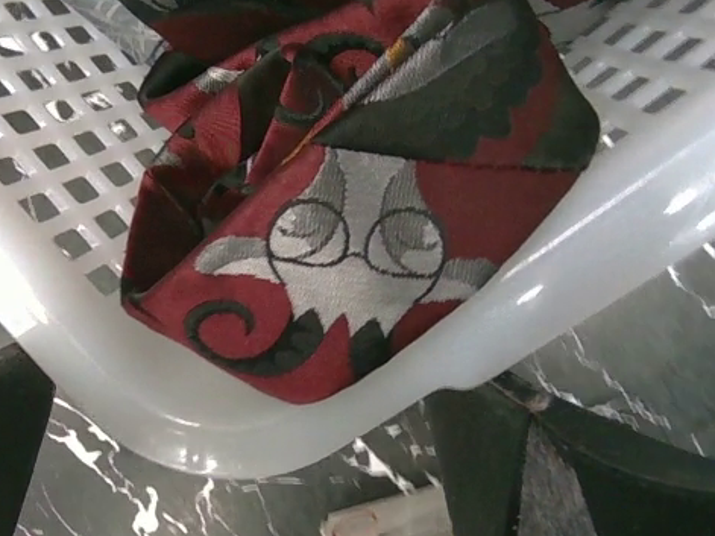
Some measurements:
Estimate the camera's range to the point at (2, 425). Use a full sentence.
Measured from the camera, the point at (2, 425) is 11.2 cm away.
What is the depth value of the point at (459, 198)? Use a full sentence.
Measured from the camera, the point at (459, 198) is 10.4 cm away.
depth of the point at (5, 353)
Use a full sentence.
The point at (5, 353) is at a depth of 12.2 cm.
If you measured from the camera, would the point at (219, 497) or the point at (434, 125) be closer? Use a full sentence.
Of the point at (219, 497) and the point at (434, 125), the one in front from the camera's view is the point at (434, 125).
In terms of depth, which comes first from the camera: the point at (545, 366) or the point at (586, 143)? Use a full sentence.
Comparing the point at (545, 366) and the point at (586, 143), the smaller distance from the camera belongs to the point at (586, 143).
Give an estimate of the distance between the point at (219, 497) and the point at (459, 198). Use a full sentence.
The distance separating the point at (219, 497) and the point at (459, 198) is roughly 18.8 cm.
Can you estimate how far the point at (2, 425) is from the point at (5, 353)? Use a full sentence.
Measured in 3D, the distance from the point at (5, 353) to the point at (2, 425) is 1.6 cm.
